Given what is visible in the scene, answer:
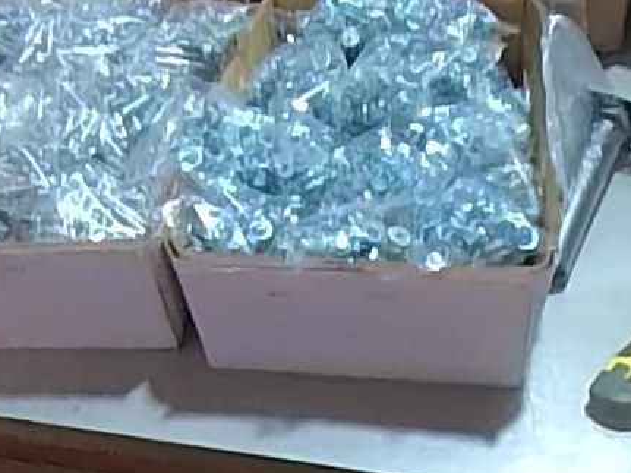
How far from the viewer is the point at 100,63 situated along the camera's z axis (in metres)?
0.653

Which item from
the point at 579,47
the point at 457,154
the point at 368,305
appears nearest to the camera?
the point at 368,305

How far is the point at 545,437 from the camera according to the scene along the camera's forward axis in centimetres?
54.3

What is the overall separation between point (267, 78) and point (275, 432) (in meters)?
0.251

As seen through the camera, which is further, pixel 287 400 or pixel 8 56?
pixel 8 56

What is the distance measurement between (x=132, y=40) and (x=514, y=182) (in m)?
0.303

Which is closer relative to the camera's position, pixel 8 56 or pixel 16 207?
pixel 16 207

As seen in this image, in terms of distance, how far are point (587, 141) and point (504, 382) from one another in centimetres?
20.3

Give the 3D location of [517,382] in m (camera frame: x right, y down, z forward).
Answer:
(0.124, 0.090, 0.559)

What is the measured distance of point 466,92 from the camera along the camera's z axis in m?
0.609

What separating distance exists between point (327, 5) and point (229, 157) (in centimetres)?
16.9

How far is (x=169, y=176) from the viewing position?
1.906 feet

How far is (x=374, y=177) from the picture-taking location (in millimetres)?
559

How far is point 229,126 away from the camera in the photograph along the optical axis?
0.595m

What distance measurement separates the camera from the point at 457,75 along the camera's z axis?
0.594 meters

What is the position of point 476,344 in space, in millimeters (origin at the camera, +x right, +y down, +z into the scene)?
(95, 64, 538)

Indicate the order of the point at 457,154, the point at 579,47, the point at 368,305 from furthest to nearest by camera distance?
1. the point at 579,47
2. the point at 457,154
3. the point at 368,305

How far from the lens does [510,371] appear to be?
1.804ft

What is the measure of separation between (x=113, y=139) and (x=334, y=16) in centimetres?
18.2

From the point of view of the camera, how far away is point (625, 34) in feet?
2.542

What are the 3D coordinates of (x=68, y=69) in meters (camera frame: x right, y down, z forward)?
(-0.176, -0.119, 0.662)

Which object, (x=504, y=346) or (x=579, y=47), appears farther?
(x=579, y=47)

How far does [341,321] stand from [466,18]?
236mm
